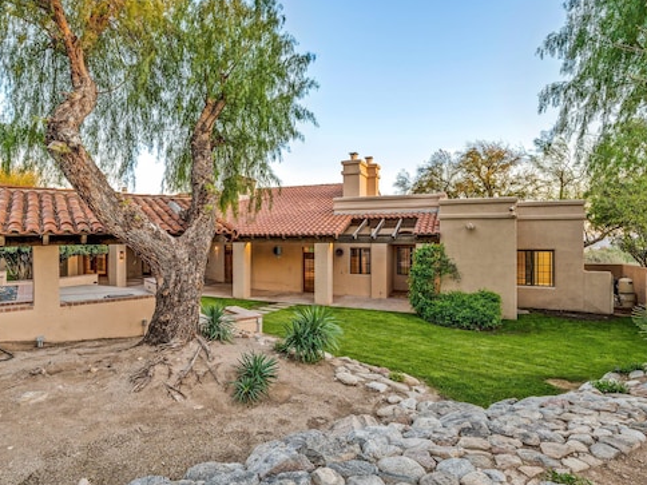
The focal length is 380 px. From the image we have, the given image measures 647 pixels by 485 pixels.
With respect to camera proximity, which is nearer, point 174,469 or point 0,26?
point 174,469

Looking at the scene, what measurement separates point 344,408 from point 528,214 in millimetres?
14627

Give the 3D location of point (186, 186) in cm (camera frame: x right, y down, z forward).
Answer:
(-353, -144, 930)

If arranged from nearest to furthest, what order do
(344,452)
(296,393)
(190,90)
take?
(344,452), (296,393), (190,90)

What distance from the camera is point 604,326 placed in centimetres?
1474

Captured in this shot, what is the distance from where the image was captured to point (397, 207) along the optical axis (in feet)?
61.5

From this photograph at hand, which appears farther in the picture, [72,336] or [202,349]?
[72,336]

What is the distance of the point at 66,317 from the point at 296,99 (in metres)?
8.29

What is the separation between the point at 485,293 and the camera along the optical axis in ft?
48.9

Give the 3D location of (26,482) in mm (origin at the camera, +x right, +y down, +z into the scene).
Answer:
(-3256, 2628, 3856)

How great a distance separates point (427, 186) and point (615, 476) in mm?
30273

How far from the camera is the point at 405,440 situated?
15.6 feet

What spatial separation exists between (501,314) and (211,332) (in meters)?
11.6

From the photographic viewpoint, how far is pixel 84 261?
74.8ft

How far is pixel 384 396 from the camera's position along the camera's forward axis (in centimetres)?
735

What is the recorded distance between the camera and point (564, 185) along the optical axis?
87.3 ft

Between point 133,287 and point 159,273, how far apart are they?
13.1 meters

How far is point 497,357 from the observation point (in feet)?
35.2

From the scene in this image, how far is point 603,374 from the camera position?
9422 mm

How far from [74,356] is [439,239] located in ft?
44.4

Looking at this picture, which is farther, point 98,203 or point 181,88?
point 181,88

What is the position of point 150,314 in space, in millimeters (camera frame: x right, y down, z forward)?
(-5119, 2118, 10655)

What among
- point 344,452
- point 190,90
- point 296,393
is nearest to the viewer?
point 344,452
